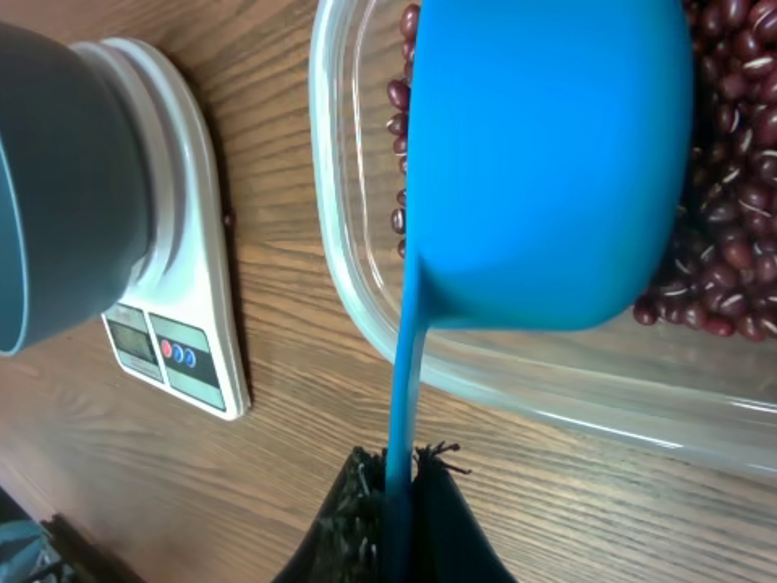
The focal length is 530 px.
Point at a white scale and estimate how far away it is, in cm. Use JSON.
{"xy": [172, 318], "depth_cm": 31.8}
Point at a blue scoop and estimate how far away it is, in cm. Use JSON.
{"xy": [549, 135], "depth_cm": 9.7}
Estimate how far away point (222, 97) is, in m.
0.28
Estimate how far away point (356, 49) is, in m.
0.13
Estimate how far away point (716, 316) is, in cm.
12.4
